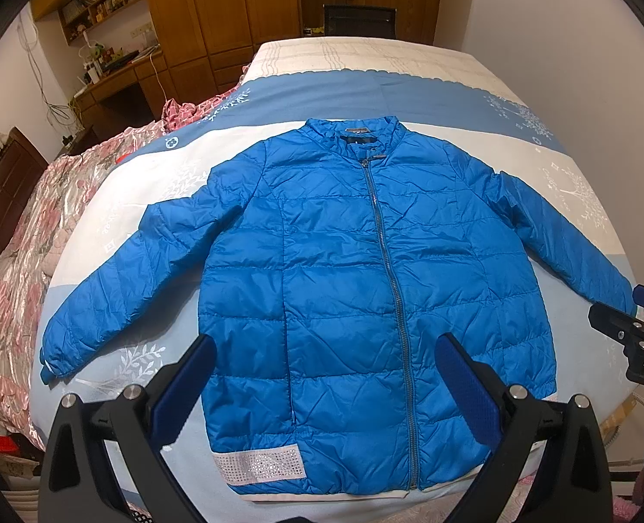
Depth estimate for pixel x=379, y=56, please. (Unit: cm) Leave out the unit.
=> 70.7
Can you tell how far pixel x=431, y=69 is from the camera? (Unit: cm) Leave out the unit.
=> 66.9
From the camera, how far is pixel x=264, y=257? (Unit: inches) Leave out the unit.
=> 12.5
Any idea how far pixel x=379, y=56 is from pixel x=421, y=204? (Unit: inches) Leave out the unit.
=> 28.4
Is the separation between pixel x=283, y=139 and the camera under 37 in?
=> Yes
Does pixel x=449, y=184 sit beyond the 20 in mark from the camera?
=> No
